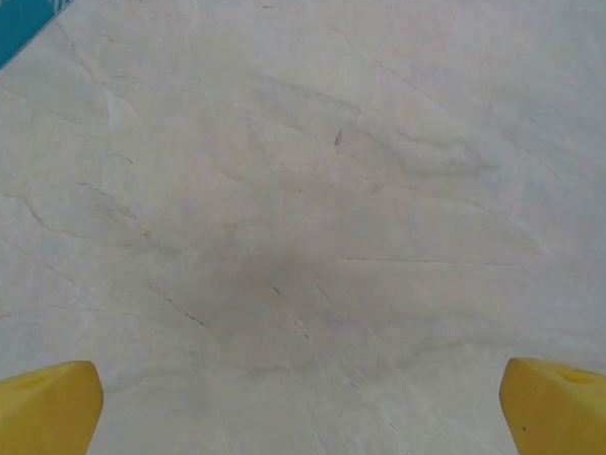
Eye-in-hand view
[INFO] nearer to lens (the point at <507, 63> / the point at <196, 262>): the point at <196, 262>
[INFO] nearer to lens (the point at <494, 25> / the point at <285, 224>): the point at <285, 224>
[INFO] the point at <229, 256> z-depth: 211 millimetres
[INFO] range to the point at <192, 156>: 237 millimetres
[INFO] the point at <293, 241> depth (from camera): 219 millimetres
